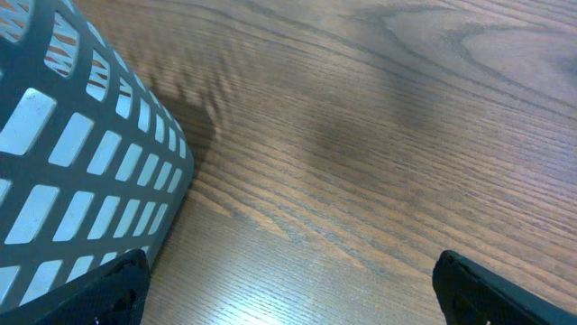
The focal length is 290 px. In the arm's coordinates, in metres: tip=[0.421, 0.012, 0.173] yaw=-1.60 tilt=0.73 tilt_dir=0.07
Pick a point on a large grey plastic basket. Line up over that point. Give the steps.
Large grey plastic basket: pixel (96, 165)
Where the gripper would land: (305, 252)
Gap right in the image ≈ -0.103 m
Gap up in the image ≈ 0.045 m
Image right, in the arm's axes = (cos(yaw), sin(yaw)) = (cos(-1.60), sin(-1.60)) = (-0.029, -1.000)
Image up, in the arm's axes = (-sin(yaw), cos(yaw)) = (1.000, -0.029)
Move = gap right × image right + gap up × image up = -0.103 × (-0.029, -1.000) + 0.045 × (1.000, -0.029) = (0.048, 0.102) m
Target = tip + move = (0.421, 0.012) + (0.048, 0.102) = (0.469, 0.114) m
Length of the move = √(0.048² + 0.102²) = 0.113 m
Lined up to begin with (within 0.02 m)? 0.113 ≥ 0.02, so no
